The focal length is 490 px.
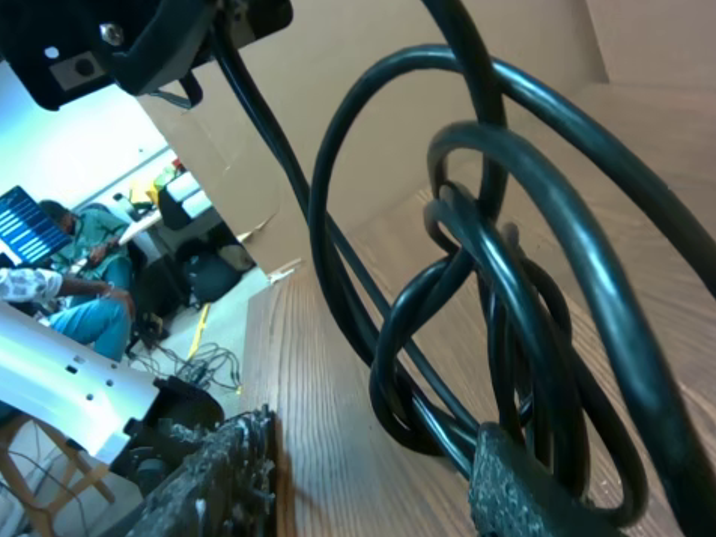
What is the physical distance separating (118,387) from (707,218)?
1.887 ft

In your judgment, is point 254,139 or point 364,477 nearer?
point 364,477

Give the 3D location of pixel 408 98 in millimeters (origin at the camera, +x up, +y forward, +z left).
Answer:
(315, 900, -94)

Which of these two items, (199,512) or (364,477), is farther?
(364,477)

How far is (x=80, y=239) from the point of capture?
343.5cm

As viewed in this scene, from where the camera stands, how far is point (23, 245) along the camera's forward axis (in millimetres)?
2548

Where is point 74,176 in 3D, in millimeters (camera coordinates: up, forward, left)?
(649, 3499, 2001)

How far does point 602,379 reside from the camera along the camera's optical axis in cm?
40.2

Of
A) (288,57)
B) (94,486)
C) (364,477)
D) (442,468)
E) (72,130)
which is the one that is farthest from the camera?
(72,130)

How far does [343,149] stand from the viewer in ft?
3.00

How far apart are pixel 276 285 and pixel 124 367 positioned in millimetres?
537

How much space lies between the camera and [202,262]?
3.52m

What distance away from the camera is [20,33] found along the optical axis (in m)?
0.16

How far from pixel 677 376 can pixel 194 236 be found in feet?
11.49

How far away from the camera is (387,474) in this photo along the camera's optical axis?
17.46 inches

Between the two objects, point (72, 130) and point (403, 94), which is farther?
point (72, 130)

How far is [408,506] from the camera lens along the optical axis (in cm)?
40.4

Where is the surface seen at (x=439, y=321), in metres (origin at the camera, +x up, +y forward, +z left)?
(-0.063, 0.584, -0.099)

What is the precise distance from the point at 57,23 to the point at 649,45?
2.777ft

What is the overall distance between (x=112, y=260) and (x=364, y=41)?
10.265 feet

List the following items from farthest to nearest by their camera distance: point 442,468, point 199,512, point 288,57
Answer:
1. point 288,57
2. point 442,468
3. point 199,512

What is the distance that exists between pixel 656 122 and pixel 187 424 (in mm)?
720

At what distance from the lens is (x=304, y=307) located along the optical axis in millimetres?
806
